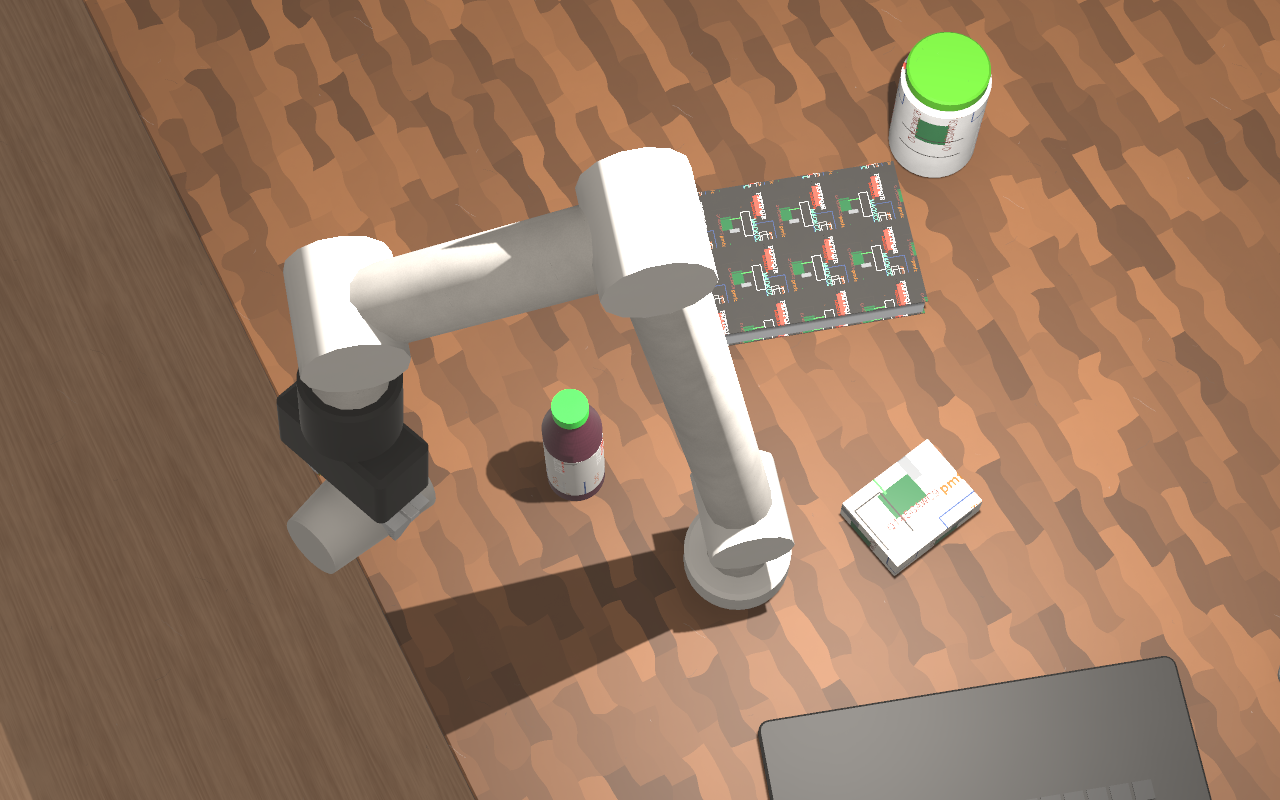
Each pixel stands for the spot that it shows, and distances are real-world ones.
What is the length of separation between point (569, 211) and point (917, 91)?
70.4 centimetres

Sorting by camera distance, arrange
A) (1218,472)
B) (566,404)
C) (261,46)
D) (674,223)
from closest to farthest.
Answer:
(674,223), (566,404), (1218,472), (261,46)

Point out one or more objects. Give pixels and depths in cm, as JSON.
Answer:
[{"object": "book", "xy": [812, 253], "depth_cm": 198.1}, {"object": "jar", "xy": [940, 104], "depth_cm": 191.7}]

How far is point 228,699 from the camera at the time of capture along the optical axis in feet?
9.235

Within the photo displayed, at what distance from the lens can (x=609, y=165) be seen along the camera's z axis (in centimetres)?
126.9

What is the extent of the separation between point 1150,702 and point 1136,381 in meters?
0.293

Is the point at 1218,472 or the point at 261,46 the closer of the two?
the point at 1218,472

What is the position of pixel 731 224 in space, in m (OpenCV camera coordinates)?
(0.082, -0.157, 1.992)

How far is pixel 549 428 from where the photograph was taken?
181.3cm

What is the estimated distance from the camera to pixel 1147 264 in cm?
200.4

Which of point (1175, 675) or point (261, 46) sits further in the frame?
point (261, 46)

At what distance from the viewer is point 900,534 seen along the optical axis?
1.880m

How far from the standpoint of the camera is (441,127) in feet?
6.762

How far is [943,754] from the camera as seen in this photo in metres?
1.825

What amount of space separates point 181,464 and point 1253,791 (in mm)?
1586

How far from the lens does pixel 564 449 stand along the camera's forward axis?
181.5 centimetres

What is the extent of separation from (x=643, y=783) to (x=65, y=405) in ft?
4.617

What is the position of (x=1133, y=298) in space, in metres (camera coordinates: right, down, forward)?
(0.442, -0.091, 1.992)
